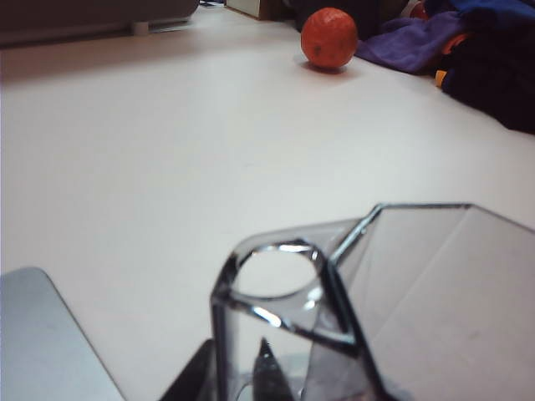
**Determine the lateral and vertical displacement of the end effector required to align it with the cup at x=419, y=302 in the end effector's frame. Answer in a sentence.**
To center the cup at x=419, y=302 on the tool axis, the gripper moves 9.3cm right and 8.0cm down.

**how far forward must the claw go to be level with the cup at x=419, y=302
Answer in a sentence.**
Depth-wise, along the approach, the cup at x=419, y=302 lies in front of the fingers by 10.2cm.

